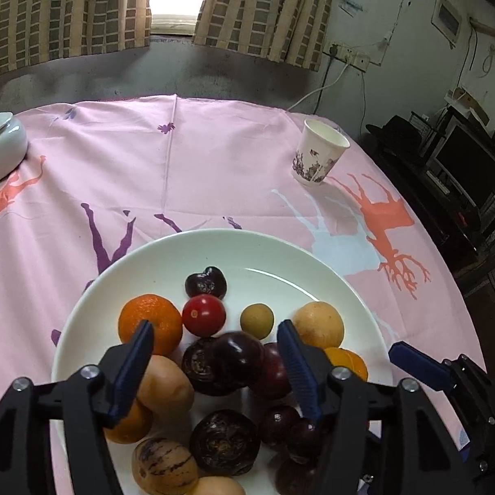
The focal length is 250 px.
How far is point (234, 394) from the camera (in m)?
0.163
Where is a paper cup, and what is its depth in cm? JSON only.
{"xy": [322, 146], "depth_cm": 28.3}
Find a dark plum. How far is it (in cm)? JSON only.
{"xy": [225, 442], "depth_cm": 12.1}
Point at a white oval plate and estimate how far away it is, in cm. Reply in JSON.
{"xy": [267, 269], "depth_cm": 21.8}
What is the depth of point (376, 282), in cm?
24.6
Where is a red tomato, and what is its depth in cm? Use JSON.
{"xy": [204, 314], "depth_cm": 16.2}
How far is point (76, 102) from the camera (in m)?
0.742
